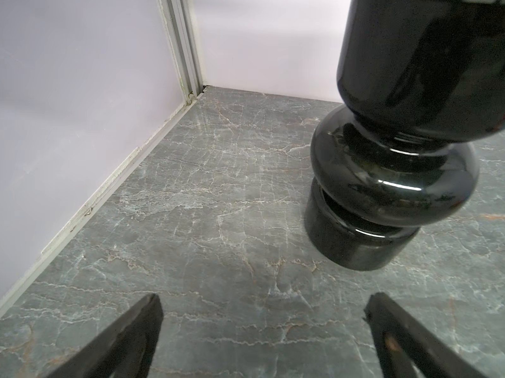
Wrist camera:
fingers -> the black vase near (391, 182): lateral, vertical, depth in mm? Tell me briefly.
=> Estimate: 78 millimeters right, 32 millimeters up and 51 millimeters forward.
